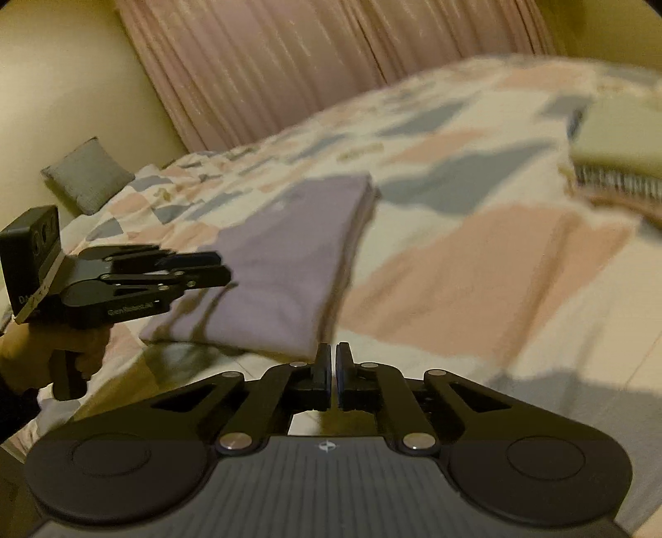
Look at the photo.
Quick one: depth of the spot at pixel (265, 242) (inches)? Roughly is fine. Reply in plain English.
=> I'd estimate 11 inches.
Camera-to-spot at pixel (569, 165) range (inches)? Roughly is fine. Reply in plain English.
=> Approximately 8 inches.
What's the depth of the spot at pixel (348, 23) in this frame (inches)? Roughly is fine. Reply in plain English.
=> 56 inches.
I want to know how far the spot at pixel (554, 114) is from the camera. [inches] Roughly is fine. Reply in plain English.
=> That's 12 inches.
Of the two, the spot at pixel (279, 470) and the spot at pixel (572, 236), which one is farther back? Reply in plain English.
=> It would be the spot at pixel (572, 236).
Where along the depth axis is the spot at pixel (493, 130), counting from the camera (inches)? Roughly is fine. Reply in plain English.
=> About 13 inches from the camera.
